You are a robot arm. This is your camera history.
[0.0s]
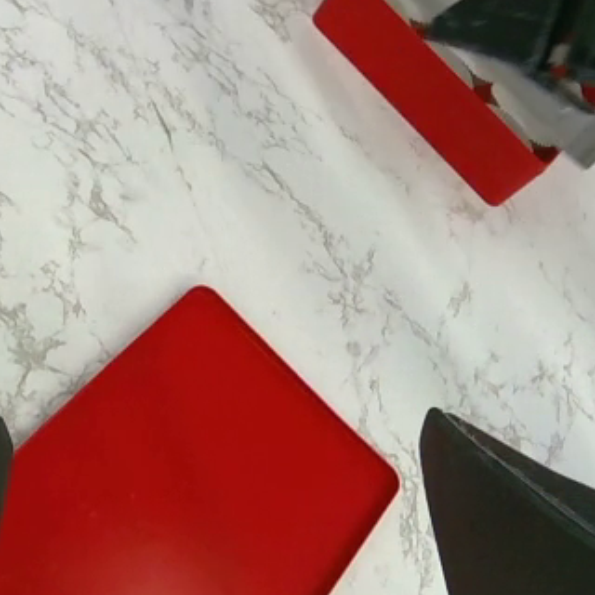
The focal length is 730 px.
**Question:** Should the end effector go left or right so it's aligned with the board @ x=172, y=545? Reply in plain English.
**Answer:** It's left for the board @ x=172, y=545.

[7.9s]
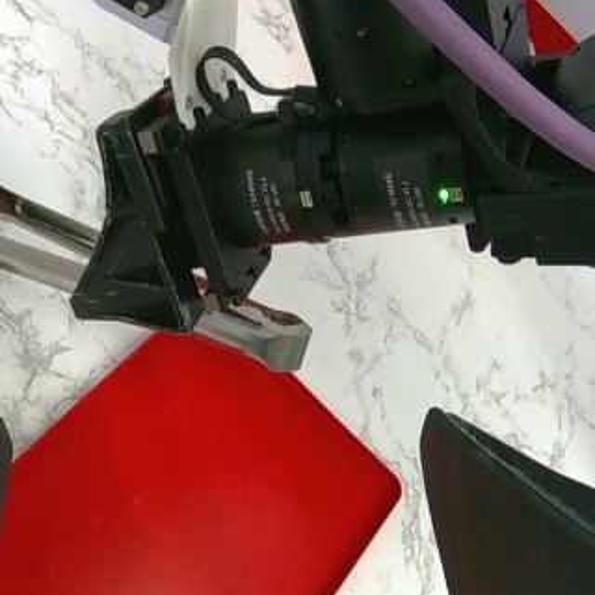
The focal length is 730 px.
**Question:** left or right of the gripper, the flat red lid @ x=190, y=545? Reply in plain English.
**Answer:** Left!

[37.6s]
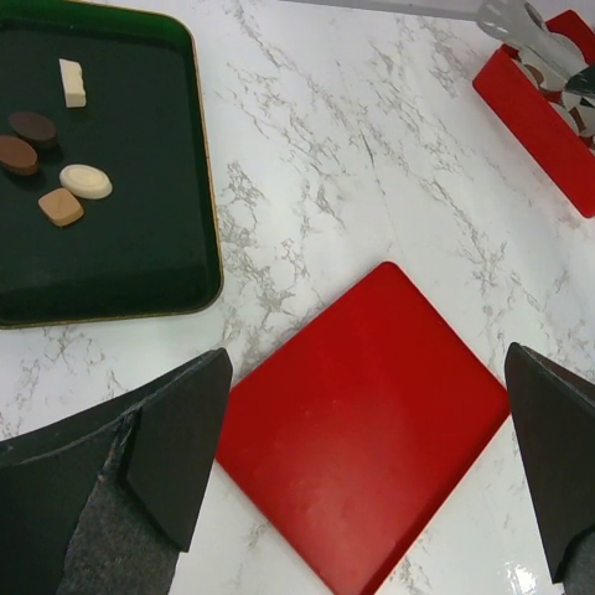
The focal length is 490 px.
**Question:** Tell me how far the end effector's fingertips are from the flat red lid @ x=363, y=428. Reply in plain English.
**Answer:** About 301 mm.

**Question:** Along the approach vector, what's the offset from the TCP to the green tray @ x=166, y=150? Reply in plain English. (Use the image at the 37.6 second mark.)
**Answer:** Close to 318 mm.

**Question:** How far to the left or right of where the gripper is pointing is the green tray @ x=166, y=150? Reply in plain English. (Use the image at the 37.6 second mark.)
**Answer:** Maybe 190 mm to the left.

